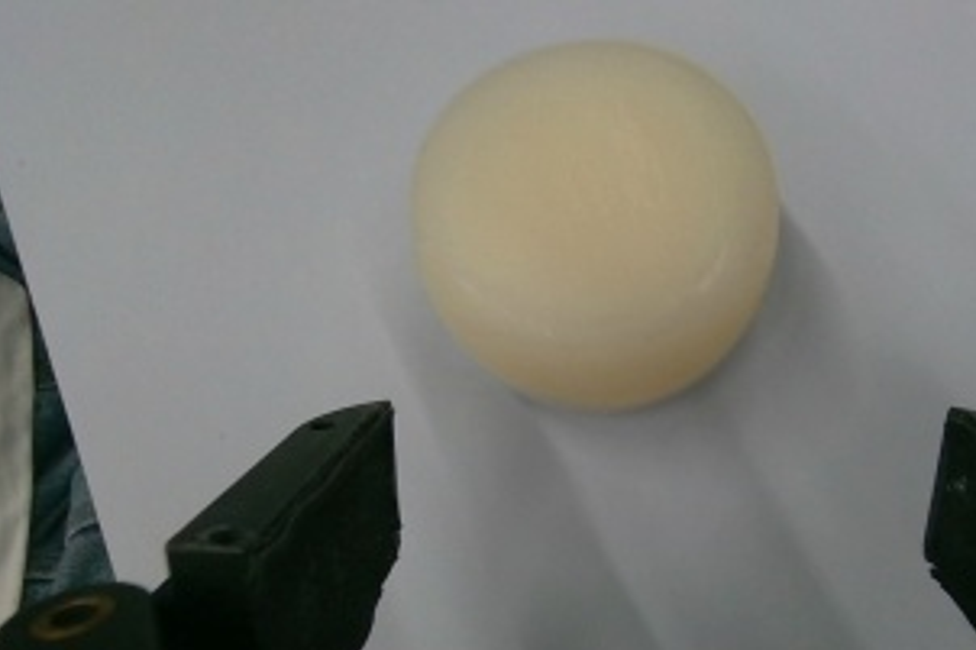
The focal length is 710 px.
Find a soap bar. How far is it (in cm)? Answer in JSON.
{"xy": [596, 221], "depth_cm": 11.3}
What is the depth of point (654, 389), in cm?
12.0
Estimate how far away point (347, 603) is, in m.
0.08
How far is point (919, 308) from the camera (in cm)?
14.2
